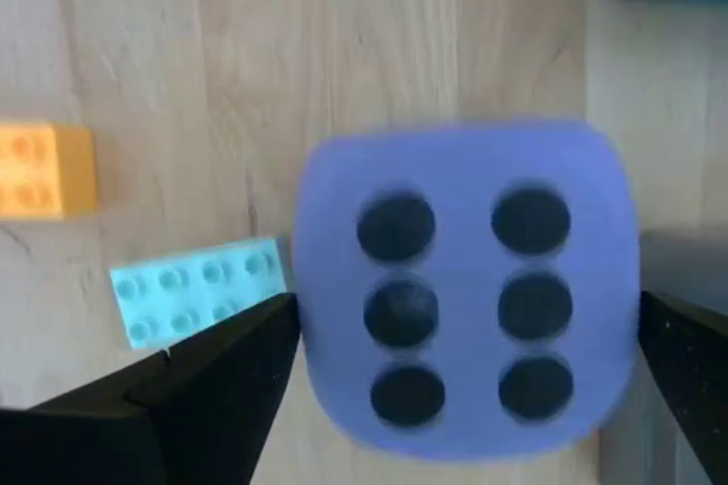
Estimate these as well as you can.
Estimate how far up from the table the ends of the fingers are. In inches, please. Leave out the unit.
2.7
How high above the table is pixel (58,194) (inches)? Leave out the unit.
0.7
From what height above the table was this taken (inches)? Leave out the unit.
6.9
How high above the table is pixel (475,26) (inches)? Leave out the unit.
0.0
